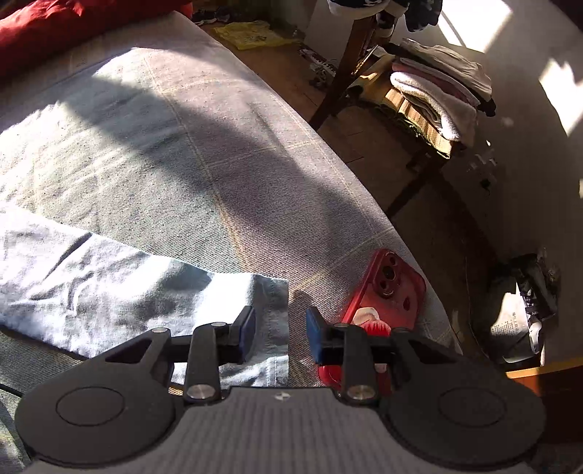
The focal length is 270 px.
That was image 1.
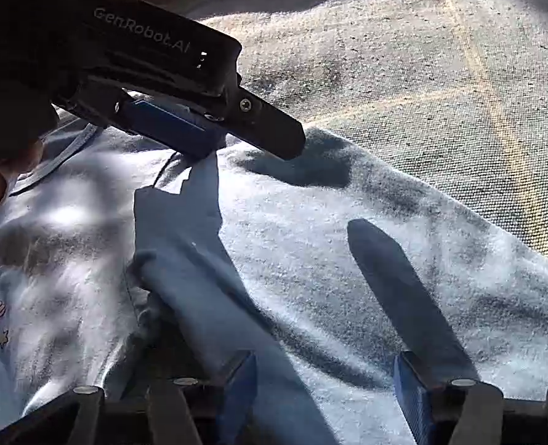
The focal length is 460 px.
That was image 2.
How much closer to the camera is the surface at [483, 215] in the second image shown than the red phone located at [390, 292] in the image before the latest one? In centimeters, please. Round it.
8 cm
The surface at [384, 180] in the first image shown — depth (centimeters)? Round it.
102 cm
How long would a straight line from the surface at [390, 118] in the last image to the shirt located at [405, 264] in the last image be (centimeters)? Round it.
9 cm
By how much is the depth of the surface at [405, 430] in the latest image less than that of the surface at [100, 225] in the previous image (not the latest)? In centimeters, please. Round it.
7 cm
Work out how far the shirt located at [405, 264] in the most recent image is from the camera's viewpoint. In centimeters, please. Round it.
17 cm
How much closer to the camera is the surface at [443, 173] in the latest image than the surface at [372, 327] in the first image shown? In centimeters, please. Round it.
4 cm
